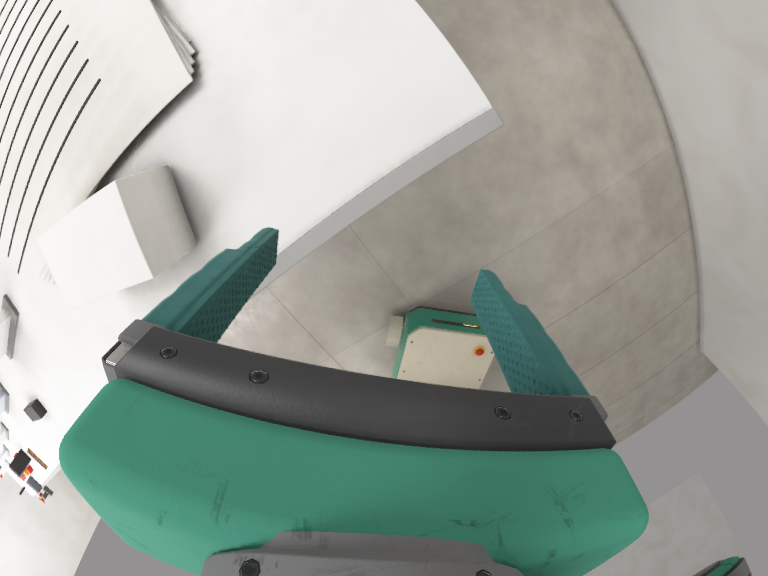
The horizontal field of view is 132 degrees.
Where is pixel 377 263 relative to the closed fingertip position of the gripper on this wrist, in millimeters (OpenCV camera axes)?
(-22, -82, 1091)

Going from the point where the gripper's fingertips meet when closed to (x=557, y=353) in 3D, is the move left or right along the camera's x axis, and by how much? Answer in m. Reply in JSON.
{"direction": "right", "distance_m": 0.078}

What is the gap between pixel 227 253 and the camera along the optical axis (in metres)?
0.149

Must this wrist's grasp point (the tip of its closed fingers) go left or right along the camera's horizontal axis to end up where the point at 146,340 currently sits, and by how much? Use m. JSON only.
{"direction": "left", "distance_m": 0.056}

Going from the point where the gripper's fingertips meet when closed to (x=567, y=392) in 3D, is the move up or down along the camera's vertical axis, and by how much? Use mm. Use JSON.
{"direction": "down", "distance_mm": 51}

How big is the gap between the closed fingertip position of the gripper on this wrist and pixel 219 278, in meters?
0.104

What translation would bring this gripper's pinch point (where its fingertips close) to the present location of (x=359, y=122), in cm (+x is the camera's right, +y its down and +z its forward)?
(-1.9, -14.0, 7.6)

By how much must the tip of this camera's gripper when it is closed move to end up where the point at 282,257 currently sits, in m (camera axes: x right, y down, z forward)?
(-0.104, -0.018, 0.134)

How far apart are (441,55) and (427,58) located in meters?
0.014

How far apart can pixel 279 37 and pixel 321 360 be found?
1417 millimetres

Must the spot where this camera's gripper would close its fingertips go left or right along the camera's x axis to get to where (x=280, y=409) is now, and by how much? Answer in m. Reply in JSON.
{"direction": "left", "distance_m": 0.017}

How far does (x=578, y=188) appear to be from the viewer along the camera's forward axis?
1.133 m

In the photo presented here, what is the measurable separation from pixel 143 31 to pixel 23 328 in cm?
68.3

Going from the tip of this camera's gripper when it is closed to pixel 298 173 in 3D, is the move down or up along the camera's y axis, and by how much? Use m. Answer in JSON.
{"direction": "up", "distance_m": 0.098}

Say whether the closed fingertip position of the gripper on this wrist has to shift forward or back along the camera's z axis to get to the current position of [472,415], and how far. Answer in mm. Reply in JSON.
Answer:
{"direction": "back", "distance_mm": 135}

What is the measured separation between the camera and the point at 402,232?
1240 millimetres

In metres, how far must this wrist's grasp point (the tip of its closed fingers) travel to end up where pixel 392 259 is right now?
1.087

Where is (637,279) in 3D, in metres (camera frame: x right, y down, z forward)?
(1.239, -0.042, 1.303)

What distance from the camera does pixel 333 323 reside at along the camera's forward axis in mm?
1427

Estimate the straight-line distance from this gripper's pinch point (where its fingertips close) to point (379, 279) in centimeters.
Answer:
112.2
